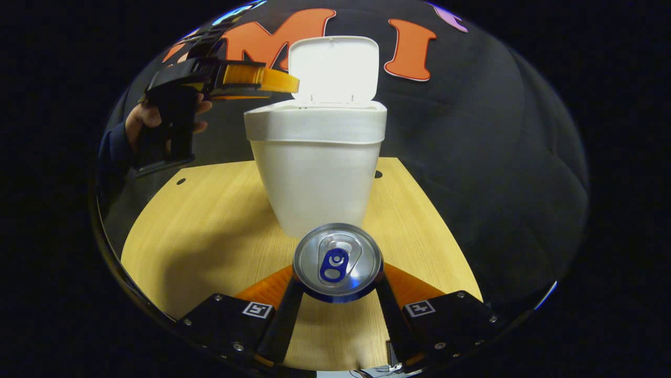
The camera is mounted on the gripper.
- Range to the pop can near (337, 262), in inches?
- 4.2 inches
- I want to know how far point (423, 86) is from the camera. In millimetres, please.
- 373 millimetres
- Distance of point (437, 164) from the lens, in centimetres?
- 56.2 centimetres
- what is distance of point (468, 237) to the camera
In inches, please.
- 22.6 inches
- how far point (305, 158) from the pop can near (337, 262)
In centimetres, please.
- 15.0 centimetres
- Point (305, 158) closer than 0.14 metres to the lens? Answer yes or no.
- no
